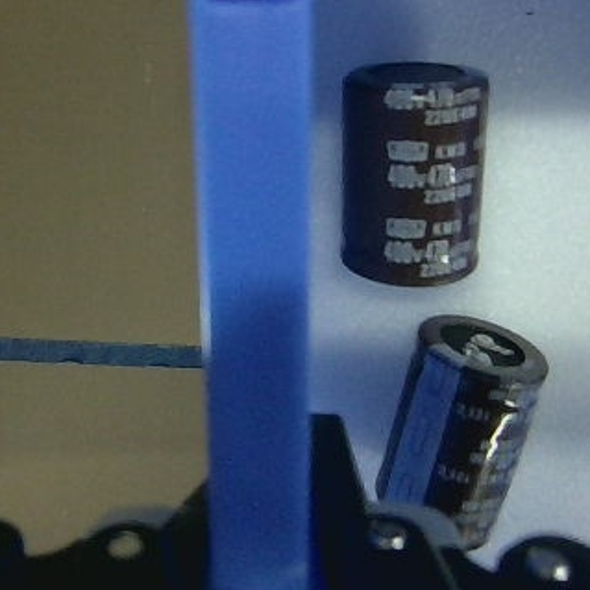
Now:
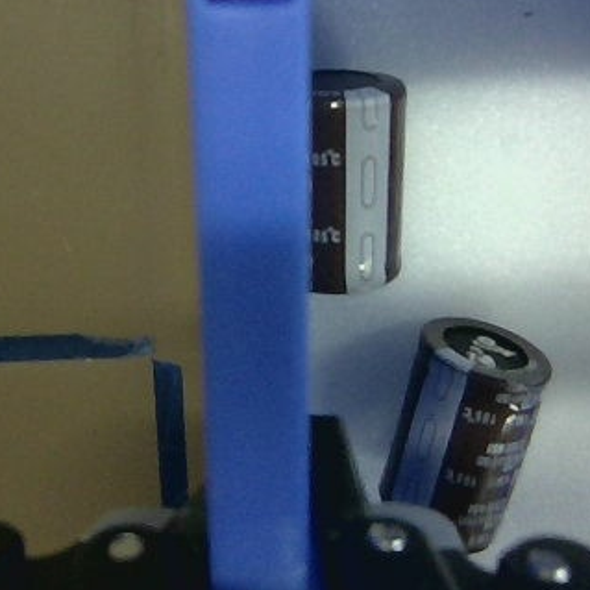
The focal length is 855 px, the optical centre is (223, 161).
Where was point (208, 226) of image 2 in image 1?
moved
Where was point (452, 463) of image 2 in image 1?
moved
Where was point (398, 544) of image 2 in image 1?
on the gripper
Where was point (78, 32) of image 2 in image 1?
out of view
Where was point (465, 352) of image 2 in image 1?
moved
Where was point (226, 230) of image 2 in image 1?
moved
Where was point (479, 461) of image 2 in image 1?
moved
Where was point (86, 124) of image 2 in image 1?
out of view
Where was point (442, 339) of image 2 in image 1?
moved
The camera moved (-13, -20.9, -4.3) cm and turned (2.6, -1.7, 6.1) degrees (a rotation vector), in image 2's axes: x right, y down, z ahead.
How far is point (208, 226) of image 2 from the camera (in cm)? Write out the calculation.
In image 1: it moved, so can't triangulate
Depth ≈ 8.5 cm
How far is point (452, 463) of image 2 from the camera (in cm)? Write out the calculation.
In image 1: it moved, so can't triangulate
Depth ≈ 19.9 cm
